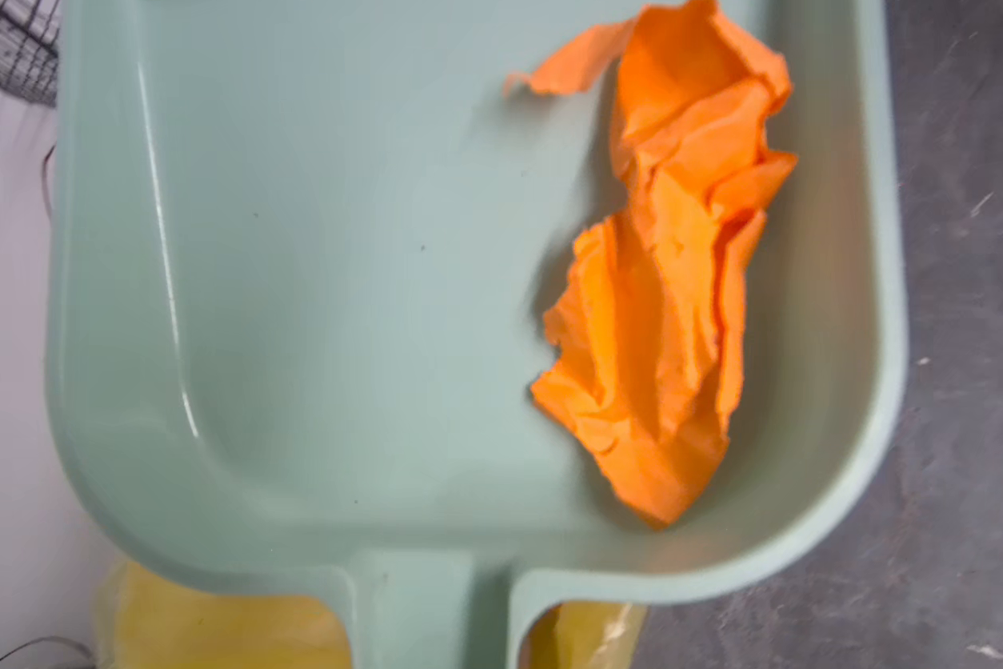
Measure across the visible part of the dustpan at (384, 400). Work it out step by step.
Physical span ≈ 14.3 cm
Endpoints: (49, 400), (898, 400)
Span in the image = 898 - 49 = 849 px
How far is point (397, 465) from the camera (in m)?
0.123
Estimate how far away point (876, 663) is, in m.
0.333
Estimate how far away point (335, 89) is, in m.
0.121
